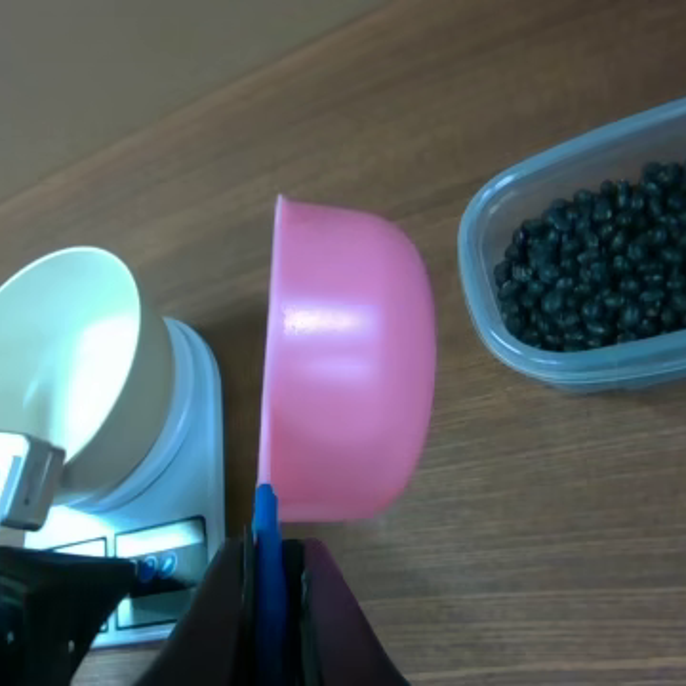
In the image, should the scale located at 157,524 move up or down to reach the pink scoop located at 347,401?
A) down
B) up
B
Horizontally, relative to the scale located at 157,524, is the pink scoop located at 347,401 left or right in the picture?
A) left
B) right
B
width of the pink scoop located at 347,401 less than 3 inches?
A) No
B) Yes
B
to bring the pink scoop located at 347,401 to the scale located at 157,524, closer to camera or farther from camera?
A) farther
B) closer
A
